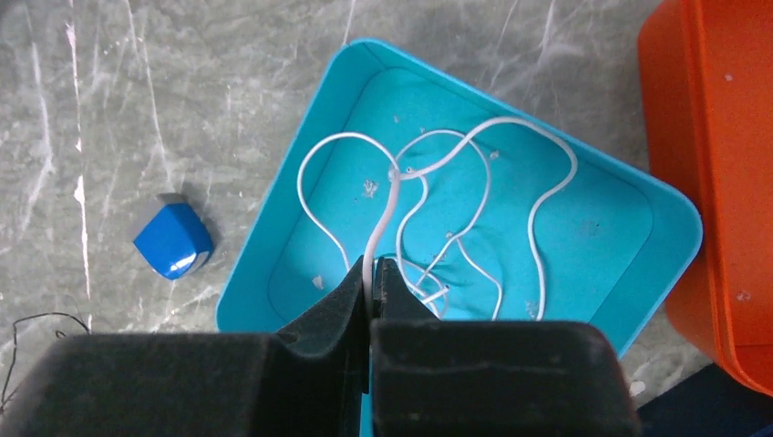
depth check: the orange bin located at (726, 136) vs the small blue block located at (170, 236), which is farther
small blue block

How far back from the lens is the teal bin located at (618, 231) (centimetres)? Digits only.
21.6

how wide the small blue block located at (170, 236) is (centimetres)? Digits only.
4.5

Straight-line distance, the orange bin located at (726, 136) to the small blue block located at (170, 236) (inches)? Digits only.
13.2

